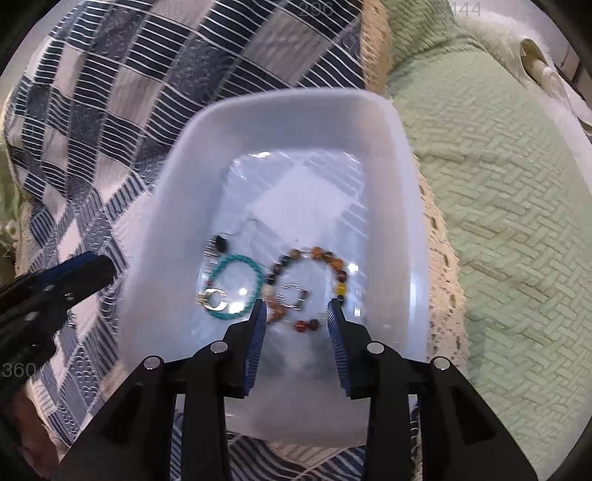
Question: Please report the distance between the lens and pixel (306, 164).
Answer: 23.6 centimeters, roughly.

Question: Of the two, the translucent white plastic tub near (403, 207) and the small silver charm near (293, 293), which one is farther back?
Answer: Looks like the small silver charm.

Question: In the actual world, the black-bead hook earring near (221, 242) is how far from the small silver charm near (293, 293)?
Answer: About 8.3 centimeters, straight-line.

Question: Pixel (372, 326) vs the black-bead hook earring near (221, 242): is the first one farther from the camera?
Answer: No.

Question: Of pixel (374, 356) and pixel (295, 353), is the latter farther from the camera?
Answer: Yes.

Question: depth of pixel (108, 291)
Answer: About 21.0 centimeters from the camera.

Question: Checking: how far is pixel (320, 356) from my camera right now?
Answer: 16.6 centimeters.

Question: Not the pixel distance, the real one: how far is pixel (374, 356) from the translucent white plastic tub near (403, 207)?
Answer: Looks like 9.5 centimeters.

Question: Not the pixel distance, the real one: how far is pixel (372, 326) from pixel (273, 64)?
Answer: Straight line: 27.6 centimeters.

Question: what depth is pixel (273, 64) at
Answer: Around 19.3 centimeters.

